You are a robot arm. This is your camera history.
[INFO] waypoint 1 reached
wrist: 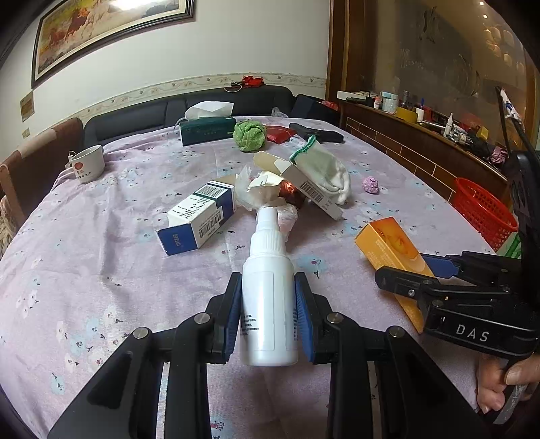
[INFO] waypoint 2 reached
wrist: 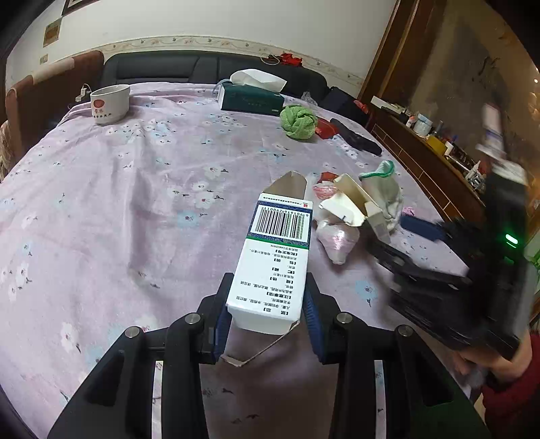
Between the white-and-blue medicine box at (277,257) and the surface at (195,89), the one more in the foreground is the white-and-blue medicine box at (277,257).
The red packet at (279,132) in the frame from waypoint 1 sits 49.0 cm from the camera.
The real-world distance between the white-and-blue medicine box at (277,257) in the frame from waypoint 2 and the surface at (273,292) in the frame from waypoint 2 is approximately 1.9 cm.
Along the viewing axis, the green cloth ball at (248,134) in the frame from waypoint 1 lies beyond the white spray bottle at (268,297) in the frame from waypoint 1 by 30.2 cm.
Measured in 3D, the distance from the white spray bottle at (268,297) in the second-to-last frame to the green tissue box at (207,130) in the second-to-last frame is 48.1 cm.
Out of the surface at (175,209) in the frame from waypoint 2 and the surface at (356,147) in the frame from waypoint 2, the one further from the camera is the surface at (356,147) in the frame from waypoint 2.
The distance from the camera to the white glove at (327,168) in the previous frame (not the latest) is 24.1 cm.
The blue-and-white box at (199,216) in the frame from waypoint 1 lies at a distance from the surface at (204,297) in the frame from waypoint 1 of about 7.5 cm.
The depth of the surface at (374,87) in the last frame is 114.7 cm.
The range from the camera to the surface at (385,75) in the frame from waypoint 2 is 97.0 cm.
